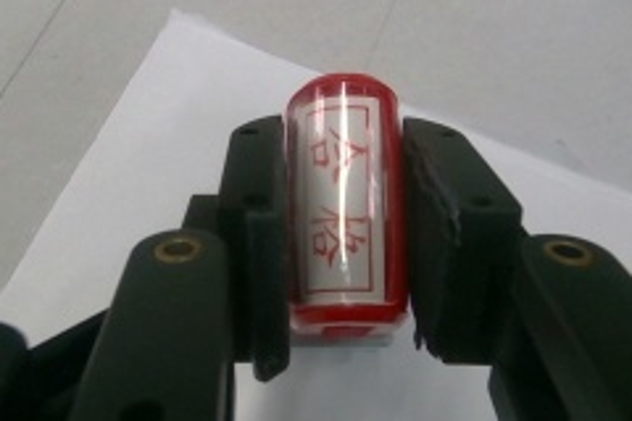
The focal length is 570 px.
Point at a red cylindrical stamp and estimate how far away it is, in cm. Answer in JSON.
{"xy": [338, 119], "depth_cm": 10.5}
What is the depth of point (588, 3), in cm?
18.7
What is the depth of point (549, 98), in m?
0.175
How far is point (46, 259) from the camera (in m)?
0.145
